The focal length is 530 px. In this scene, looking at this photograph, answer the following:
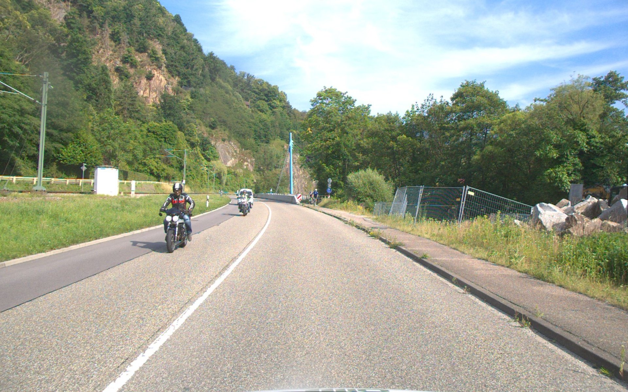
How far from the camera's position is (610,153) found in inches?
1424

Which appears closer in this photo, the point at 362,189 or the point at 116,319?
the point at 116,319

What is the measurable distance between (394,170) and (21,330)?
6552 cm

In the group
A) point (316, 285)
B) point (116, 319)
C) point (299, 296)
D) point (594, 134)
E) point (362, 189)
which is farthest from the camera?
point (362, 189)

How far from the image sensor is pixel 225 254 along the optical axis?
43.1ft

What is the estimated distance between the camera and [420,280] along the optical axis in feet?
30.8

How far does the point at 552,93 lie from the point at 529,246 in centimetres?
2942

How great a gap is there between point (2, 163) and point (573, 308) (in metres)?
61.3

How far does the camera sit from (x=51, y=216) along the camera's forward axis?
57.8ft

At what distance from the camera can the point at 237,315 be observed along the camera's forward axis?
6.62m

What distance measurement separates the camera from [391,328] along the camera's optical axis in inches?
239

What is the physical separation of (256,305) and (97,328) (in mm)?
2069

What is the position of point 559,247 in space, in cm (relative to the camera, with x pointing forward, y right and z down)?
(1065, 485, 105)

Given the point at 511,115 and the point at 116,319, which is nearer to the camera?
the point at 116,319

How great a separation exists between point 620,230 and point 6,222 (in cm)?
1612

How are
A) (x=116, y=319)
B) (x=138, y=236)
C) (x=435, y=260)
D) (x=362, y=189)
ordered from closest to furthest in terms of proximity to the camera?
(x=116, y=319), (x=435, y=260), (x=138, y=236), (x=362, y=189)

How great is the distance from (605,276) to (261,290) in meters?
5.87

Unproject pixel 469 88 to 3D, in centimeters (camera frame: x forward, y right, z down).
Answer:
(5220, 1484, -983)

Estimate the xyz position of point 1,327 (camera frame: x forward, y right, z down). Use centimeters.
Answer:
(588, -354, 143)

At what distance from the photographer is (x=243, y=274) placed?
10015 millimetres

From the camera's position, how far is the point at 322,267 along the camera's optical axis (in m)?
11.0

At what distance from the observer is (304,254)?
43.7 ft

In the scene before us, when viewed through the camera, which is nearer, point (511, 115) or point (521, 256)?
point (521, 256)
